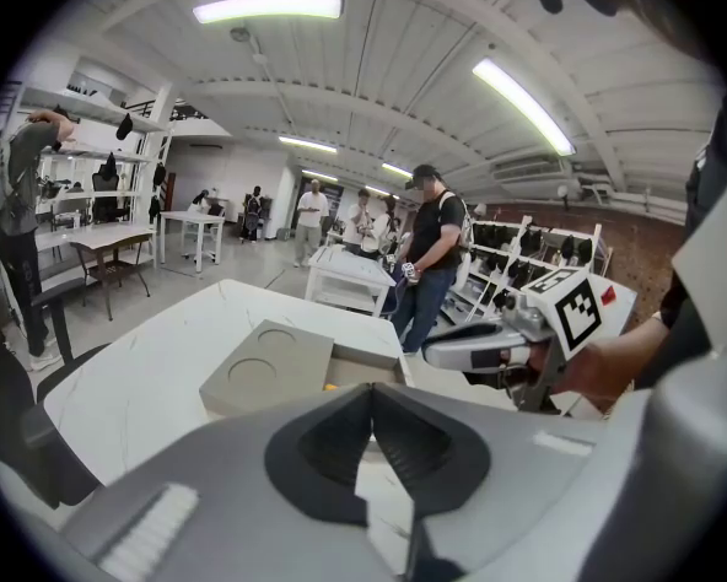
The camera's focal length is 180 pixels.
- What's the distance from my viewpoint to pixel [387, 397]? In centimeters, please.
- Looks like 8.8 cm.
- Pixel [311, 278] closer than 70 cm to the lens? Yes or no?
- no
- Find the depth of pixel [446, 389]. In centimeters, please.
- Around 149.3 cm.
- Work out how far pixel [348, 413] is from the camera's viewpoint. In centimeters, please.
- The camera is 7.7 cm from pixel [348, 413].
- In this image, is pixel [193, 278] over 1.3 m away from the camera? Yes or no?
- yes
